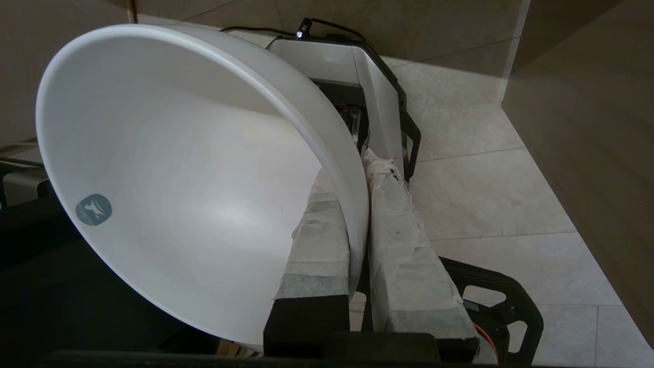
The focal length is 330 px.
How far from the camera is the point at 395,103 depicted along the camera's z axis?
0.878 meters

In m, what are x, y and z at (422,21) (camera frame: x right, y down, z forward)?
(0.277, -0.484, 0.973)

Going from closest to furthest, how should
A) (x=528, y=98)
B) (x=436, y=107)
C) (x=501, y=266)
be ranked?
1. (x=528, y=98)
2. (x=436, y=107)
3. (x=501, y=266)

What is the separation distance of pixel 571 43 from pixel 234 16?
38.63 inches

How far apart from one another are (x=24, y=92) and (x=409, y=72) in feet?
3.729

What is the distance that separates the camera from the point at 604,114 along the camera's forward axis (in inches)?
16.47

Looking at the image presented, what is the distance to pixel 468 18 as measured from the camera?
3.082 feet

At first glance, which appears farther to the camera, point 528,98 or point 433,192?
point 433,192

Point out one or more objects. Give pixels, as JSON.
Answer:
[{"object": "dish", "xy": [168, 179]}]

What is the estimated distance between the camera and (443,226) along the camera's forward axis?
50.11 inches

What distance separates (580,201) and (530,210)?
2.617ft

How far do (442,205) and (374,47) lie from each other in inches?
24.09

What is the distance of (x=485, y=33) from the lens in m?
0.944

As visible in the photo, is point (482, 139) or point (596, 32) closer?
point (596, 32)

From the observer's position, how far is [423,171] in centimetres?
118.7

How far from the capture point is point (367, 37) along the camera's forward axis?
3.394 ft

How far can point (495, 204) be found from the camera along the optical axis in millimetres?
1171

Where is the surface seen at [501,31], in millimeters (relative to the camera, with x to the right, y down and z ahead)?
(492, -437, 930)
